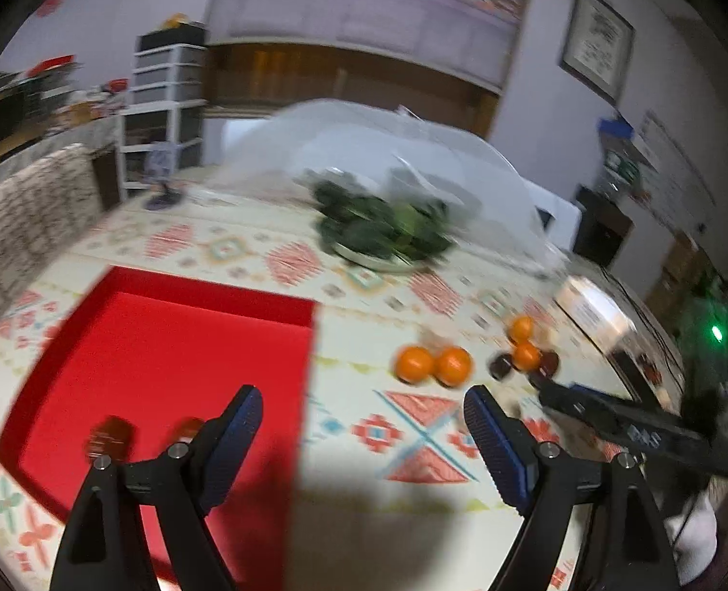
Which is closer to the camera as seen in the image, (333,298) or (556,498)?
(556,498)

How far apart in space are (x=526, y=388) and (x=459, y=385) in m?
0.095

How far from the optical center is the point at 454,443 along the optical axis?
0.209 meters

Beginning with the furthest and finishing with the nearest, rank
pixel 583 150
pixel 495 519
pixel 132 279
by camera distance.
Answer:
pixel 583 150, pixel 132 279, pixel 495 519

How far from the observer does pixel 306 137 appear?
490 millimetres

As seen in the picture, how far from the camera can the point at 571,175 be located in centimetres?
130.0

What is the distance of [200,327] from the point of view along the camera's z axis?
239mm

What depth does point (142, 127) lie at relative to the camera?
3.126 ft

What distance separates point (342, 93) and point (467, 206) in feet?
3.981

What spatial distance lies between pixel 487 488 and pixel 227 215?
482 millimetres

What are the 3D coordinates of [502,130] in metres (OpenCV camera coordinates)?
(0.696, -0.844, 1.216)

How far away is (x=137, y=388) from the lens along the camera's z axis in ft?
0.566

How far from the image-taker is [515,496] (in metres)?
0.062

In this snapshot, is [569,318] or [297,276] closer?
[297,276]

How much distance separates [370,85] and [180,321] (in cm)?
147.8

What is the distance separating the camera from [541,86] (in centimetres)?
102.8

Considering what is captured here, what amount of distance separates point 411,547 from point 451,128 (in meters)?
0.652

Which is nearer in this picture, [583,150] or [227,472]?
[227,472]

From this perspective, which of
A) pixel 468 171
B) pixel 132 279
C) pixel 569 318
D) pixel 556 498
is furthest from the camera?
pixel 468 171

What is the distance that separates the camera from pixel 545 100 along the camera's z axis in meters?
1.071

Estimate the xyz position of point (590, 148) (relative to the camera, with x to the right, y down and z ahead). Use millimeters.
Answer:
(1310, -873, 1181)

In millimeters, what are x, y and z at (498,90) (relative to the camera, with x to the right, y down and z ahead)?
(653, -1012, 1079)

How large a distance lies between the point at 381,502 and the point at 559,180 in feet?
5.903
